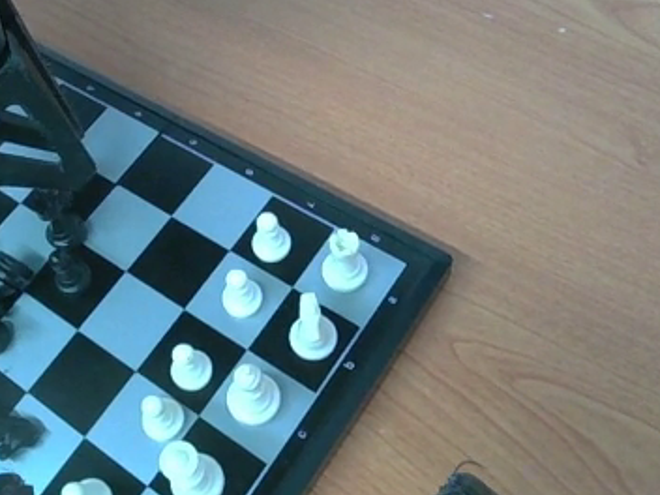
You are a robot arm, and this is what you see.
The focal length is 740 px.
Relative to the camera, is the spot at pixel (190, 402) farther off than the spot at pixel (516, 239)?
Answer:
No.
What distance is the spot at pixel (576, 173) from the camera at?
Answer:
Maybe 337 millimeters.
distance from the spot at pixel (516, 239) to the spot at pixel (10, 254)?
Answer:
My estimate is 217 millimeters.
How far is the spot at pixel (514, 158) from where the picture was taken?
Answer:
342 millimeters from the camera.
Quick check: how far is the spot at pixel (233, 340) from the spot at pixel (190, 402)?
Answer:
About 29 millimeters, straight-line.
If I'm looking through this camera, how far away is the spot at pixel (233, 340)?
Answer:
Maybe 286 millimeters.
